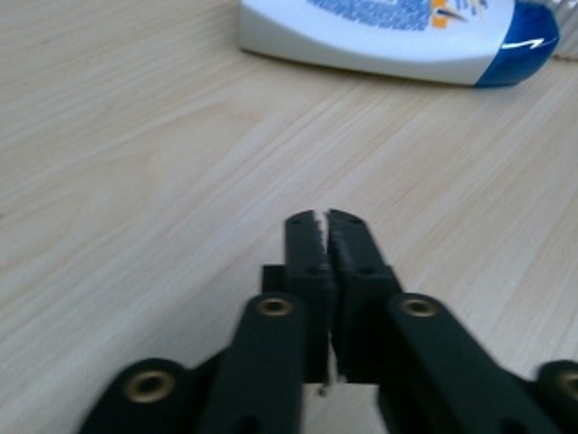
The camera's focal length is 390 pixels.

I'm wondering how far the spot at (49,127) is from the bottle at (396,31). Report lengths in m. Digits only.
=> 0.167
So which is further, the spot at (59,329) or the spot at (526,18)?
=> spot at (526,18)
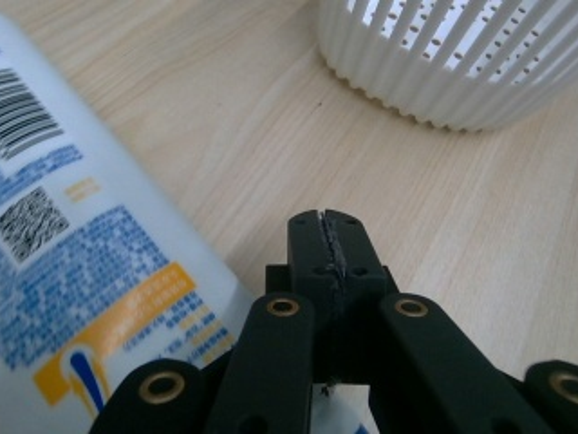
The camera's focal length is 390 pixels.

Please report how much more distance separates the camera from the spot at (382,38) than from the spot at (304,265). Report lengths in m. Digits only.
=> 0.051
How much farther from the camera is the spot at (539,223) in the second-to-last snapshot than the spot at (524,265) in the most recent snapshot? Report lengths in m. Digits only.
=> 0.036
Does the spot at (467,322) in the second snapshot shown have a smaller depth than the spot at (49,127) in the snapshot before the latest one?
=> Yep.
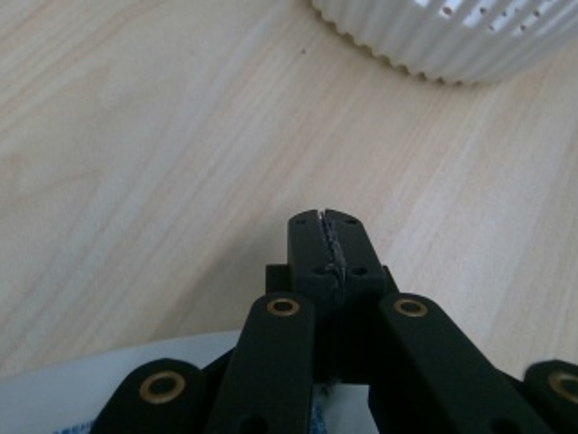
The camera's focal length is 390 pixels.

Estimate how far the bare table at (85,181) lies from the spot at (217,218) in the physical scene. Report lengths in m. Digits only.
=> 0.041
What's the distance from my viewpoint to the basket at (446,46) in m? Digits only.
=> 0.125
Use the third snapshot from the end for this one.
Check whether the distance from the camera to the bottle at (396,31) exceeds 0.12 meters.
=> Yep.
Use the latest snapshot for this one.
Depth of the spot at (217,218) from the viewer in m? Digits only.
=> 0.121
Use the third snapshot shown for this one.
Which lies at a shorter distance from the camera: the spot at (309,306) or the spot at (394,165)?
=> spot at (309,306)
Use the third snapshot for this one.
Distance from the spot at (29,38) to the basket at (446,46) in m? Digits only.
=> 0.135
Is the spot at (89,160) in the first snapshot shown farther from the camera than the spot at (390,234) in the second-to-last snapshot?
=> Yep.
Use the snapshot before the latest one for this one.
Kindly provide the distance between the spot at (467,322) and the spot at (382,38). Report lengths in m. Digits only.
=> 0.098
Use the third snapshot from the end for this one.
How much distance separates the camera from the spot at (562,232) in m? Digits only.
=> 0.175
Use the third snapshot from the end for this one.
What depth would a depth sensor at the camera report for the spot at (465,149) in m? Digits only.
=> 0.195
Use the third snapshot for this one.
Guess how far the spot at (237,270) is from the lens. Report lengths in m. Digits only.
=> 0.118
